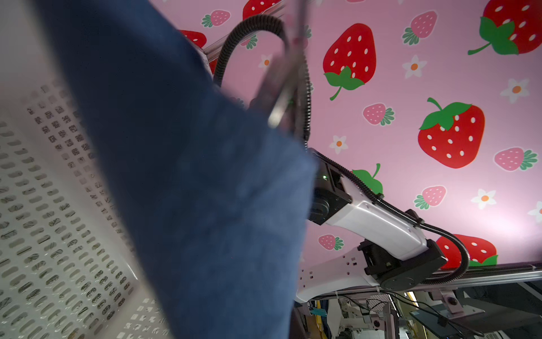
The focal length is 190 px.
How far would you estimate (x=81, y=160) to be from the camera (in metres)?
0.258

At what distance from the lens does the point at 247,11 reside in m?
0.642

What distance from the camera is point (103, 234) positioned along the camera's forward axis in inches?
10.23

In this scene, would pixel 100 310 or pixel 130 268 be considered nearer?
pixel 100 310

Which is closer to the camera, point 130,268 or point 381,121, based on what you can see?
point 130,268

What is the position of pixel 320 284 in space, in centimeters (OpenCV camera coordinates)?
(12.6, 21.8, 41.9)

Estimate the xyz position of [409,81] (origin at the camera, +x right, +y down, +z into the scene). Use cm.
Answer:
(45.7, -28.3, 59.2)

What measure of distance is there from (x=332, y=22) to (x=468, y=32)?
0.371m

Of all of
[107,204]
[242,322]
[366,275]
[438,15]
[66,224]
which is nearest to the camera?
[242,322]

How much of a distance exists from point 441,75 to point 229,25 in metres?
0.696

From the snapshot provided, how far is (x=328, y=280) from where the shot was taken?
411 mm

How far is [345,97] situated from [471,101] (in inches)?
13.50

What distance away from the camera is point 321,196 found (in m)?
0.241

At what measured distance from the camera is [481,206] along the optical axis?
60.0cm

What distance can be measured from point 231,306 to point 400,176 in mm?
759

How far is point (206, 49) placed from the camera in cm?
74.0

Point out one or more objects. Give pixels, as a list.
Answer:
- blurred silvery utensil [280,97]

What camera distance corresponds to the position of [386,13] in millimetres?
582
